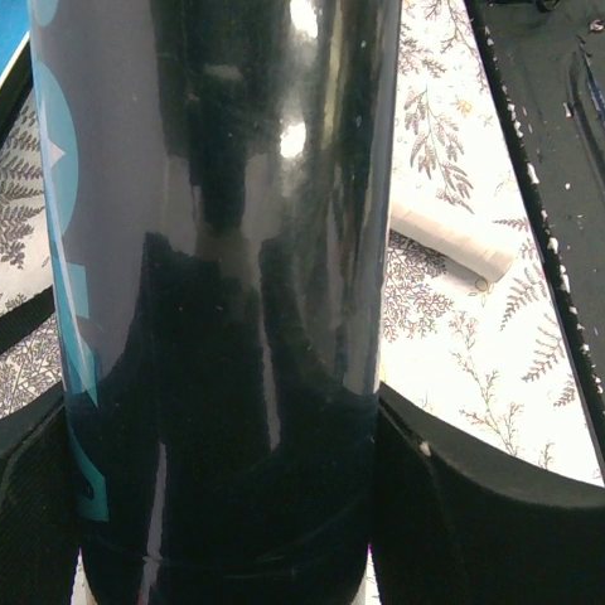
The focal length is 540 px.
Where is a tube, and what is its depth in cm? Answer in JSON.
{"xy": [228, 252], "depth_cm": 7.7}
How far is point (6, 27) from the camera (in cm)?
33.1
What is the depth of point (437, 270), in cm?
30.8
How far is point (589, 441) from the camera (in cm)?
27.5
